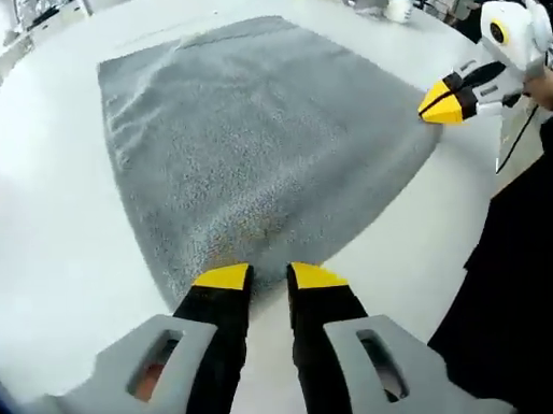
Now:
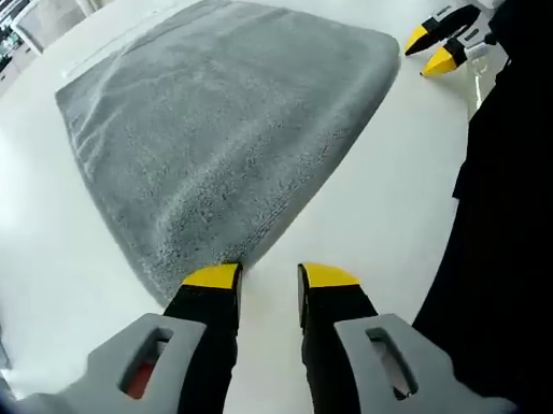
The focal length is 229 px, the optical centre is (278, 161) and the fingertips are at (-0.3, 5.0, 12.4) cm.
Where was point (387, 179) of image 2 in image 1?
[413, 242]
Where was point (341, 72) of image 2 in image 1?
[392, 128]
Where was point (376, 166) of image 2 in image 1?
[406, 228]
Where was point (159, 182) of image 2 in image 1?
[199, 196]
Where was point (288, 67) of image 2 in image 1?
[346, 111]
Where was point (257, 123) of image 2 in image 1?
[310, 162]
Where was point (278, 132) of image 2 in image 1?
[327, 178]
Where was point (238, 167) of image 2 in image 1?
[285, 204]
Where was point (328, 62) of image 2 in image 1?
[382, 116]
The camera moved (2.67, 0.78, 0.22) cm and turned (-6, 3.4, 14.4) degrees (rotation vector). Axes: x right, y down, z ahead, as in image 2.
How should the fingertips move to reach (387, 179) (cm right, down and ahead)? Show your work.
Match in image 1: (413, 242)
Lens distortion: too large to triangulate
Depth by eye ≈ 15.2 cm
Right of the camera ≈ 7.9 cm
Down from the camera ≈ 1.2 cm
From the fingertips = (right, down, depth) - fingertips = (7.9, 1.2, 15.2) - (-0.3, 5.0, 12.4) = (8.2, -3.8, 2.8) cm
Is that point where the fingertips would close? no
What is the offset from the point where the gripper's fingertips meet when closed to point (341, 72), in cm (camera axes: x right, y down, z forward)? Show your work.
Match in image 1: (392, 128)
Lens distortion: too large to triangulate
Depth by eye ≈ 20.8 cm
Right of the camera ≈ 6.2 cm
Down from the camera ≈ -8.8 cm
From the fingertips = (right, down, depth) - fingertips = (6.2, -8.8, 20.8) - (-0.3, 5.0, 12.4) = (6.5, -13.8, 8.4) cm
Is that point where the fingertips would close? no
